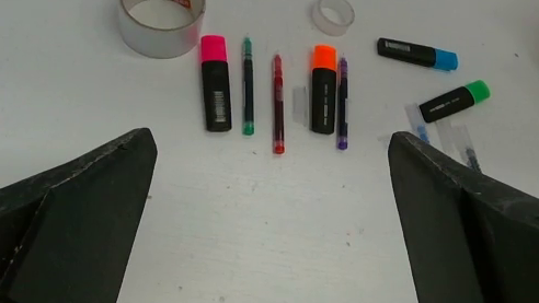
* **side offset from the fingertips to the purple pen located at (343, 62):** right by 7.1 cm
* **tool tip to the blue-capped marker:** 41.8 cm
* **fingers to the purple pen located at (343, 62) forward along the gripper's axis:** 26.1 cm
